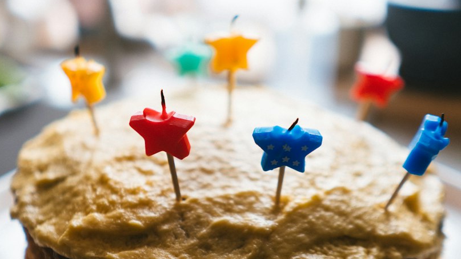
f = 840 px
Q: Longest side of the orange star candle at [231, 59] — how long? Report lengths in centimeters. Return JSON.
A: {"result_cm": 5.7}
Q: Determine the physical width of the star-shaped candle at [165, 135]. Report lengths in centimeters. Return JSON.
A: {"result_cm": 2.4}
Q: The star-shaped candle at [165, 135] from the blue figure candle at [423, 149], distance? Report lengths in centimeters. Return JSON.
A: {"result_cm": 11.6}
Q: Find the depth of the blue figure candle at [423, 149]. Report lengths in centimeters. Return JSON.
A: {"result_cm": 37.7}
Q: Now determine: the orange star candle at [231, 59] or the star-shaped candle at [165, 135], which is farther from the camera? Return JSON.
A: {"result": "orange star candle"}
